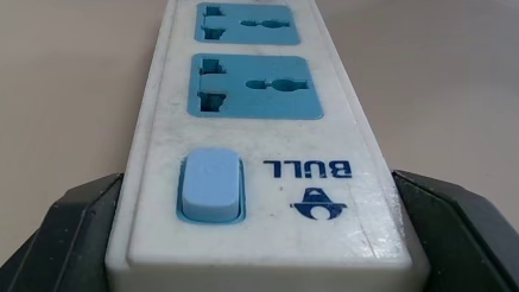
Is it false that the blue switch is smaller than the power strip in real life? No
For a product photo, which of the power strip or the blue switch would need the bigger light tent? The power strip
